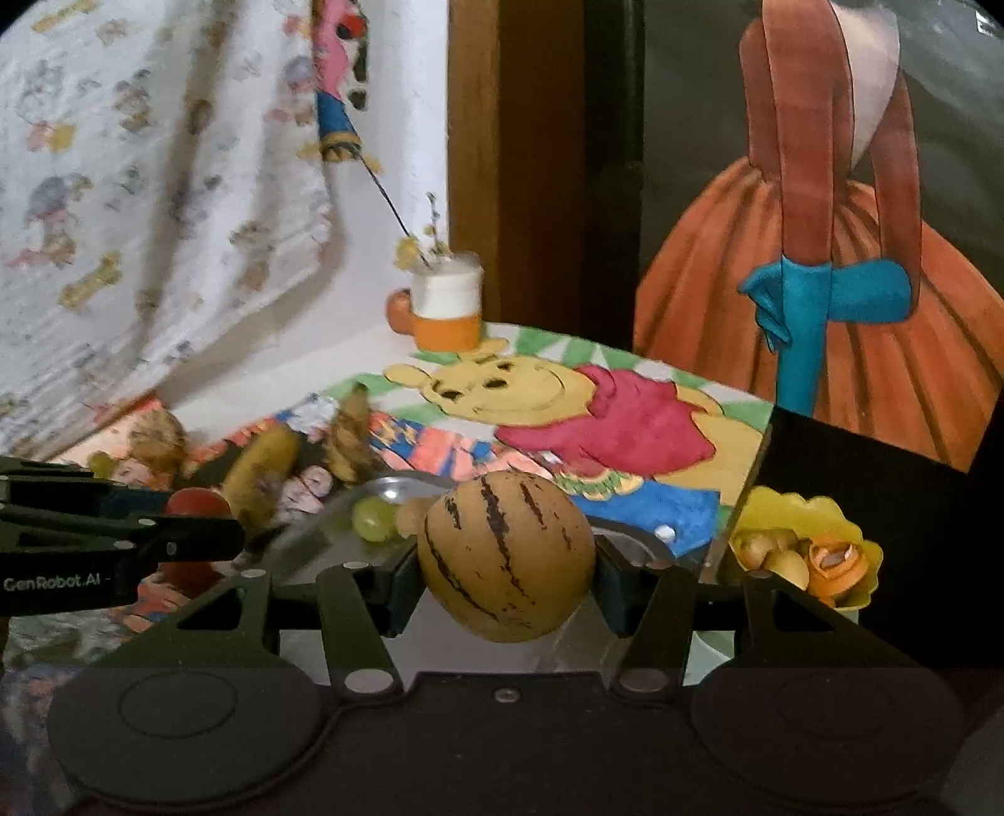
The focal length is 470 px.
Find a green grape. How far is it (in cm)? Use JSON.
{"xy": [371, 514], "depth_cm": 25.8}
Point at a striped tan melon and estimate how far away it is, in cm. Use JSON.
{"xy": [507, 553], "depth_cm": 11.1}
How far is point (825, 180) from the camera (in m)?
0.436
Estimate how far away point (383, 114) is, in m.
0.490
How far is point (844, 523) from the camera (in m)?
0.484
